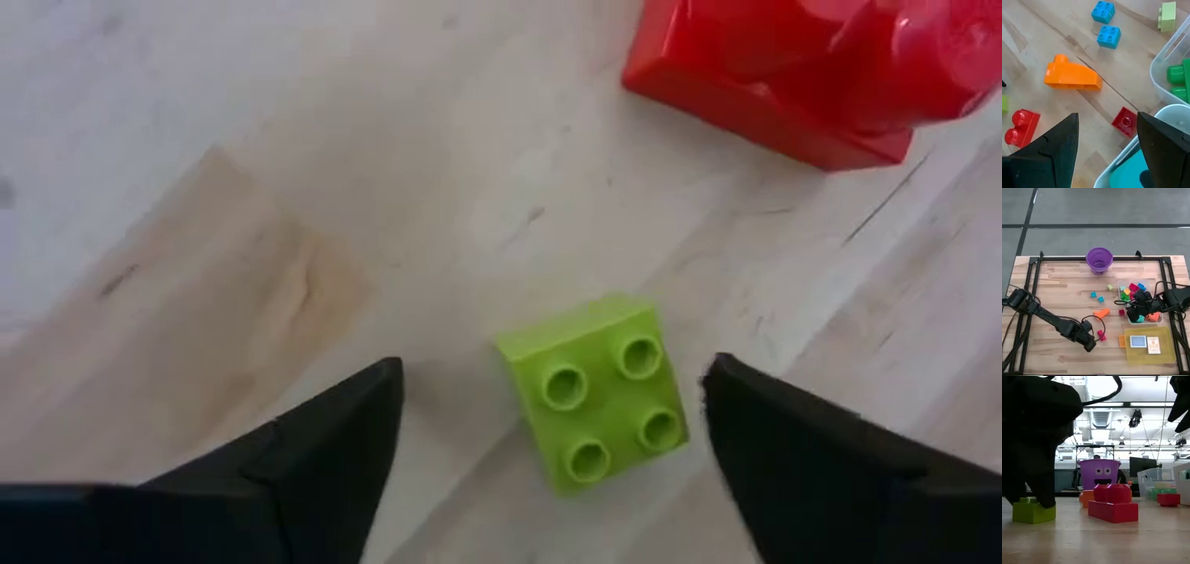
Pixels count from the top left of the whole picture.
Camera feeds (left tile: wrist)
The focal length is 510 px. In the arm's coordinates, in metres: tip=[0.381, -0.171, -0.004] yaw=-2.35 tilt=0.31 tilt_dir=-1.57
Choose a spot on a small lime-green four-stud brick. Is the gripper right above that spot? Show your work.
Small lime-green four-stud brick: pixel (597, 390)
Spot straight below the gripper: (552, 375)
Error right in the image ~ 0.006 m
Error up in the image ~ 0.000 m
Image right, in the arm's axes = (cos(yaw), sin(yaw)) = (cos(-2.35), sin(-2.35)) = (-0.703, -0.711)
Image up, in the arm's axes = (-sin(yaw), cos(yaw)) = (0.711, -0.703)
Move = error right * image right + error up * image up = 0.006 * (-0.703, -0.711) + 0.000 * (0.711, -0.703) = (-0.004, -0.004) m
Target = tip + move = (0.381, -0.171) + (-0.004, -0.004) = (0.377, -0.175) m
Length of the move = sqrt((-0.004)**2 + (-0.004)**2) = 0.006 m
Lined up (within 0.02 m)? 0.006 < 0.02, so yes
